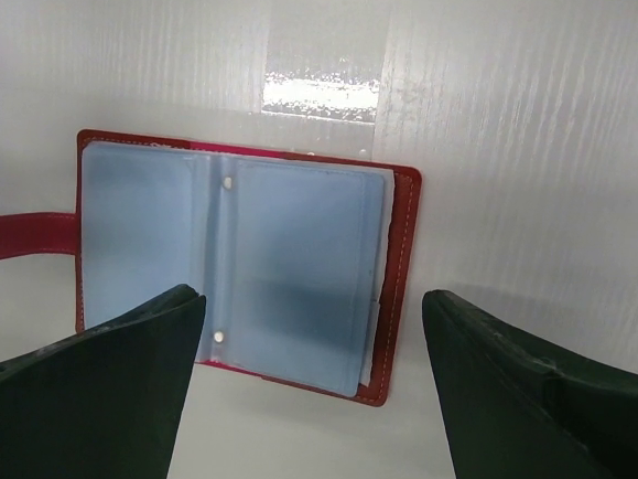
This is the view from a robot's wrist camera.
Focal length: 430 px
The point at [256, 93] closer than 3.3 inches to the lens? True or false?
False
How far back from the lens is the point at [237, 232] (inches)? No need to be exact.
8
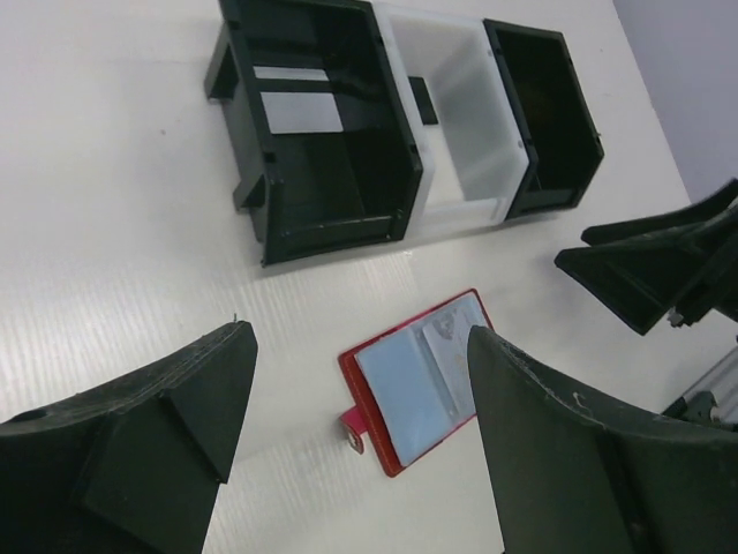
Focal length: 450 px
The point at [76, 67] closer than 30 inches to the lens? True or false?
True
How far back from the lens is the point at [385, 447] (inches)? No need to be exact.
14
